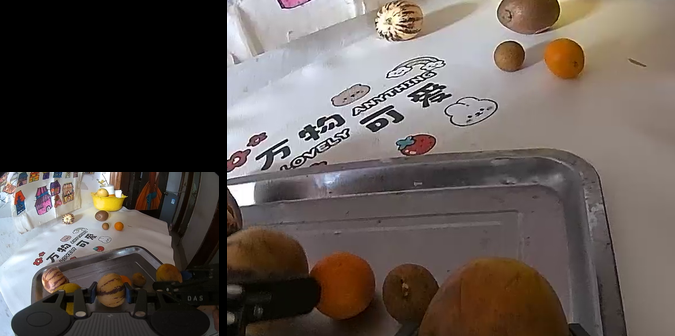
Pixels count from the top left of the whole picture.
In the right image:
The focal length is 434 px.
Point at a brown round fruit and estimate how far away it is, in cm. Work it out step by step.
Location: (407, 290)
Opposite edges: (393, 318), (421, 265)
Apparent size = √((421 - 393)² + (318 - 265)²) = 60 px
Physical size ≈ 2.7 cm
Depth = focal length · physical size / apparent size = 434 · 2.7 / 60 = 19.5 cm
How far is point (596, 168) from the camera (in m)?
0.266
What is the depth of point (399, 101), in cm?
35.8
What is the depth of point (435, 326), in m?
0.122
